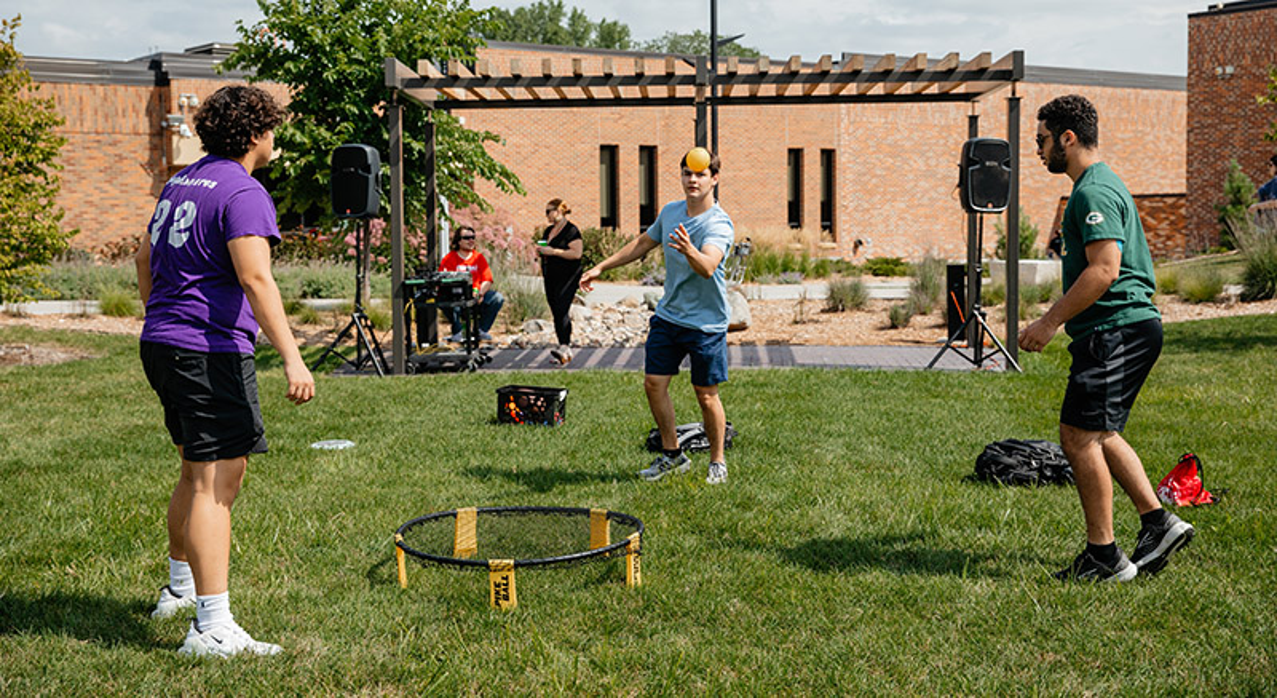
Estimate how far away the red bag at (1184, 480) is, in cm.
529.7
